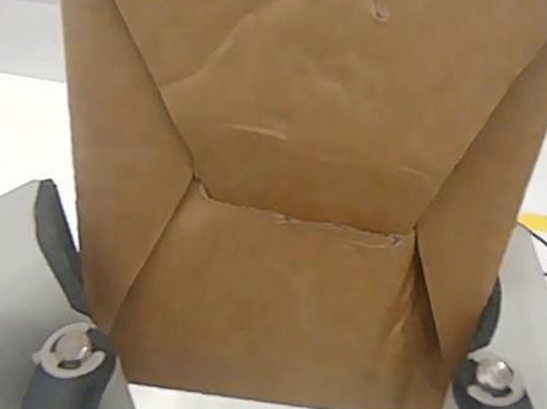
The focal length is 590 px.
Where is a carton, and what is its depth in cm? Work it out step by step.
Pixel: (307, 90)
Opposite edges: (68, 106), (534, 165)
Size in pixels = √((534 − 68)² + (165 − 106)²) = 470 px
Real size ≈ 7.4 cm
Depth = focal length × real size ÷ size in pixels = 590 × 7.4 ÷ 470 = 9.3 cm
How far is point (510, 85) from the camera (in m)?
0.085
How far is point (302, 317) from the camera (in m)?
0.104
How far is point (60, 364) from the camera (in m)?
0.082
